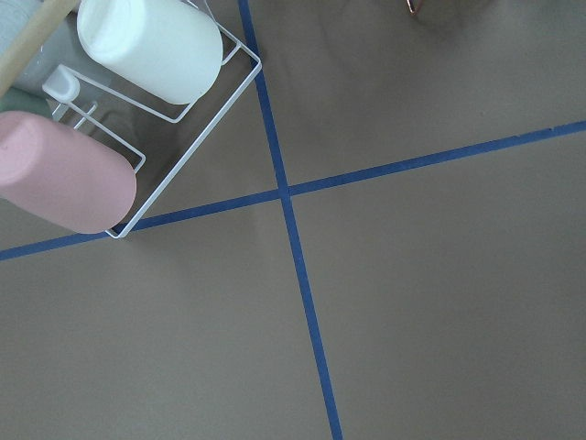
| depth to point (146, 279) | 42.9 cm. |
| point (566, 313) z distance from camera | 41.0 cm. |
| point (263, 210) distance to camera | 42.3 cm. |
